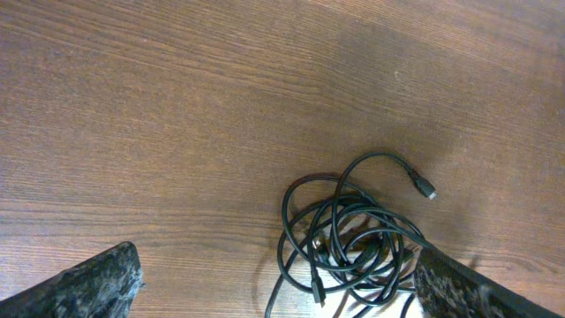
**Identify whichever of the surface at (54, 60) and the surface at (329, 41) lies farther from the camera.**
the surface at (329, 41)

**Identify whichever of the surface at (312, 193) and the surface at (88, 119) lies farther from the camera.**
the surface at (312, 193)

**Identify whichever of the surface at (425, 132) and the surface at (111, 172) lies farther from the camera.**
the surface at (425, 132)

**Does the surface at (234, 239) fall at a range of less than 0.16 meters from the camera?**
no

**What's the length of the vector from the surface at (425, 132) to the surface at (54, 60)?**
approximately 0.397 meters

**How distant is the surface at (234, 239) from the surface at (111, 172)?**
approximately 0.133 meters

